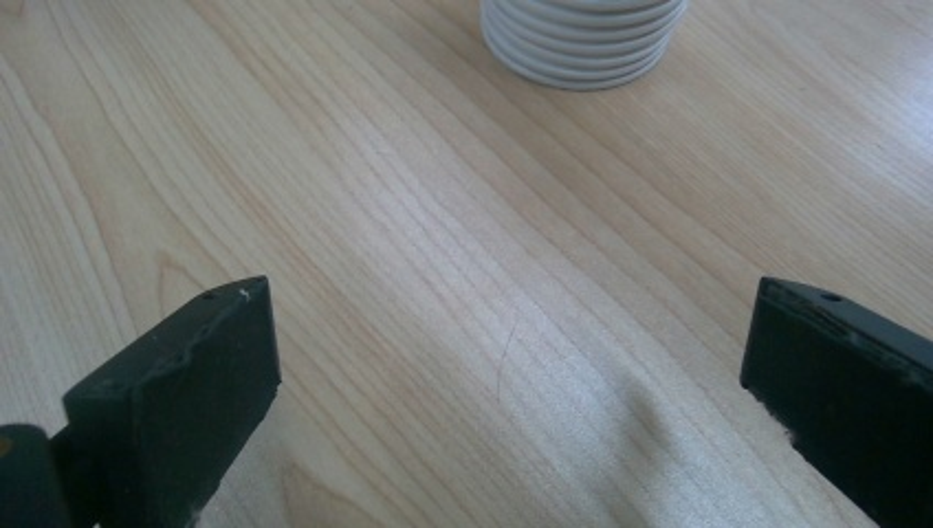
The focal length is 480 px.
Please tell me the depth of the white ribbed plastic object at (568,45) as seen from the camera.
15.4 centimetres
